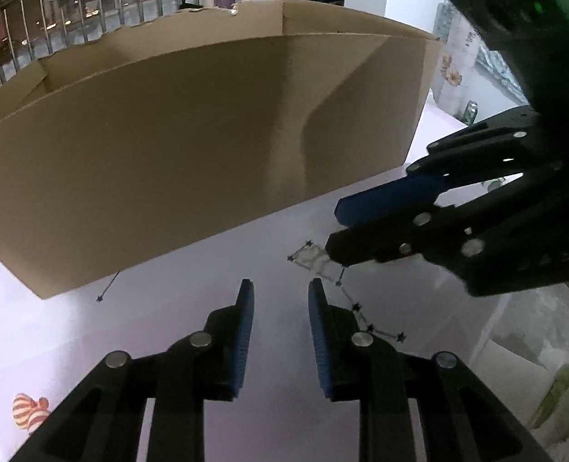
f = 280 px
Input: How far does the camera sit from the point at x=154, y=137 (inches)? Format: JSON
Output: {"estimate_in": 4.0}
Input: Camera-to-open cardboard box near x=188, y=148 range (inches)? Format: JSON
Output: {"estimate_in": 4.5}
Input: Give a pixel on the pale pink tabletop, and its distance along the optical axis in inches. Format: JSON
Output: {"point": [171, 325], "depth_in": 5.1}
